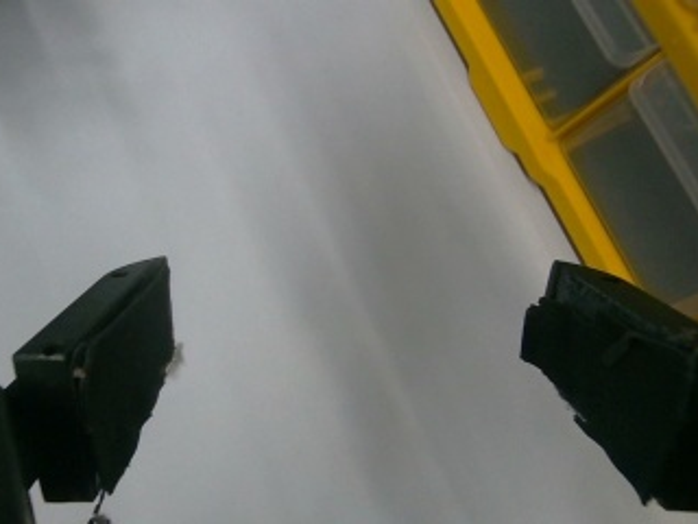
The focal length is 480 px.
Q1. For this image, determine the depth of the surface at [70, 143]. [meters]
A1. 0.261 meters

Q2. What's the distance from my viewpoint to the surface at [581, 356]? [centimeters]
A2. 8.5 centimeters

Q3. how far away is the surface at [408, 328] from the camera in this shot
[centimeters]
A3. 27.4 centimeters

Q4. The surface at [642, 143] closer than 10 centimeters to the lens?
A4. nope

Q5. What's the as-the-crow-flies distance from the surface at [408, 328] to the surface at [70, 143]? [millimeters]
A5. 223 millimeters

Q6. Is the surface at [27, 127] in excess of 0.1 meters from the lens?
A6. yep

